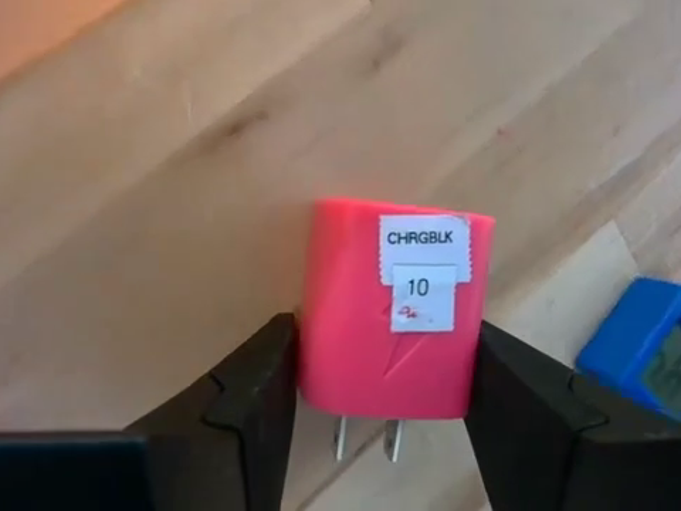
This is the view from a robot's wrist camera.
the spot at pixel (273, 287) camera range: 10 centimeters
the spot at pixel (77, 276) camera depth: 9 centimeters
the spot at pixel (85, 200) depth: 8 centimeters
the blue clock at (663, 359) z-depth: 12 centimeters
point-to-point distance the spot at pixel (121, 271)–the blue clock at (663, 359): 14 centimeters
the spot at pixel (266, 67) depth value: 9 centimeters
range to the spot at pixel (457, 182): 11 centimeters
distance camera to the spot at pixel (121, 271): 9 centimeters
